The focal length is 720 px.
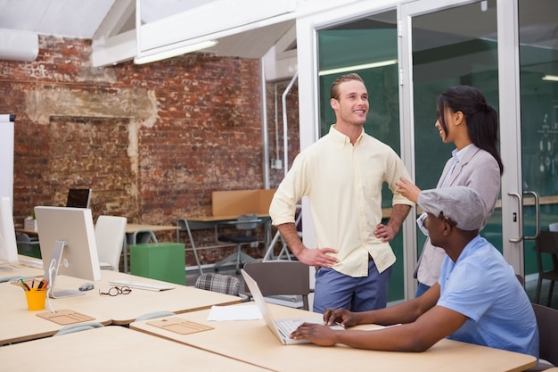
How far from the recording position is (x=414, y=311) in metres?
2.75

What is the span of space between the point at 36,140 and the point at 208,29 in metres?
3.29

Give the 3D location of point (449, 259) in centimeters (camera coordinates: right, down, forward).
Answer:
(61, 26, 257)

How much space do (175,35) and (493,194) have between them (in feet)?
15.5

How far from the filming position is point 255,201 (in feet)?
34.8

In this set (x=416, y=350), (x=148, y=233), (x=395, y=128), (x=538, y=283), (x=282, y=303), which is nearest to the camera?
(x=416, y=350)

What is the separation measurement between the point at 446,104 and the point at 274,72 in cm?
763

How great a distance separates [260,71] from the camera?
10773mm

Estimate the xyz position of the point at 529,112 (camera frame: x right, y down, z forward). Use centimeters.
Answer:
(148, -43, 424)

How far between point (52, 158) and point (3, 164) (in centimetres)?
110

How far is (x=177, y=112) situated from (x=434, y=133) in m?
5.87

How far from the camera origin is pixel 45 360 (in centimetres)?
242

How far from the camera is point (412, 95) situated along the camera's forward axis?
4.89 metres

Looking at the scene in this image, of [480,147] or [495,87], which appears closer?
[480,147]

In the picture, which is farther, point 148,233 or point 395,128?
point 148,233

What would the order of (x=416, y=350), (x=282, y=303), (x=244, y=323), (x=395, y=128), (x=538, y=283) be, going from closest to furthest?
1. (x=416, y=350)
2. (x=244, y=323)
3. (x=538, y=283)
4. (x=395, y=128)
5. (x=282, y=303)

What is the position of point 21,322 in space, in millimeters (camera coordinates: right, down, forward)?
(-1116, 592, 3107)

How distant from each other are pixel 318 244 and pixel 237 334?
995 millimetres

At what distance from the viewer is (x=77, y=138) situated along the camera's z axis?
923cm

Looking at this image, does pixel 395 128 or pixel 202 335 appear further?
pixel 395 128

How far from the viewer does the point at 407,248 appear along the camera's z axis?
16.2 feet

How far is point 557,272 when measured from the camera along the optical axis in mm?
4152

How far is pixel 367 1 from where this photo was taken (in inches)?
202
